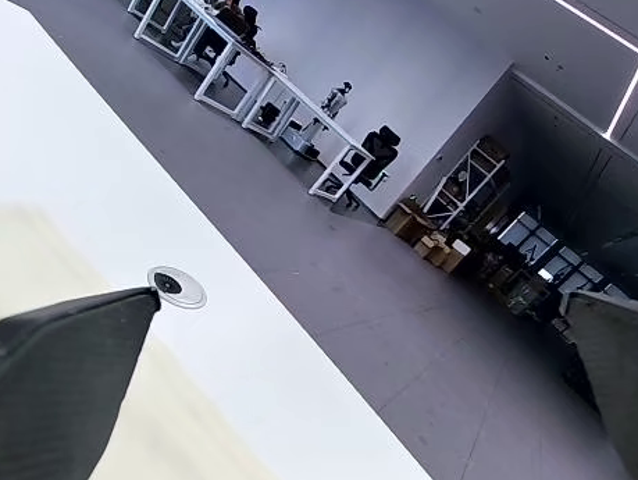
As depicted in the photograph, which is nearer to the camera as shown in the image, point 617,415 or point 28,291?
point 617,415

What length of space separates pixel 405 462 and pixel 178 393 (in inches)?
9.28

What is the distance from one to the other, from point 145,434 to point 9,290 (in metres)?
0.141

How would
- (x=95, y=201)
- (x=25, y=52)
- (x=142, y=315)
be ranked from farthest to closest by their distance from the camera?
1. (x=25, y=52)
2. (x=95, y=201)
3. (x=142, y=315)

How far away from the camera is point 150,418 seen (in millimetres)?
297

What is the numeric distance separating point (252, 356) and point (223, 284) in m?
0.103

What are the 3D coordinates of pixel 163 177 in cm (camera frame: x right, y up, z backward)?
(-20.7, 8.2, -60.2)

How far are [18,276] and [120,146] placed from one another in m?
0.315

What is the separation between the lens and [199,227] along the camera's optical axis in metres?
0.552

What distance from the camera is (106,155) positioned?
56.6cm

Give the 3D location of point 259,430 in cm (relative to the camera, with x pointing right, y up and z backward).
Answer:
(-4.8, -15.4, -33.7)

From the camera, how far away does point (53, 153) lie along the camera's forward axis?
0.499 m

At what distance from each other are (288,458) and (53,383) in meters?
0.304

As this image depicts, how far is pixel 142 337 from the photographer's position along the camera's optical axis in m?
0.094

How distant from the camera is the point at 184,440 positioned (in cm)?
29.6

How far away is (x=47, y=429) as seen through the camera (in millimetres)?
63

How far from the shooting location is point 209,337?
0.396 meters

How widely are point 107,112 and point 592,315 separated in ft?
2.382

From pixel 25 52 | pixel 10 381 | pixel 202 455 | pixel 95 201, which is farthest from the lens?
pixel 25 52

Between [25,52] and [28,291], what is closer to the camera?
[28,291]

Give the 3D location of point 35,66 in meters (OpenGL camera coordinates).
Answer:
(-0.390, 0.239, -0.650)

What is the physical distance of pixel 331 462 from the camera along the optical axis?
0.348 meters

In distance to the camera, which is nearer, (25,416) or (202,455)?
(25,416)
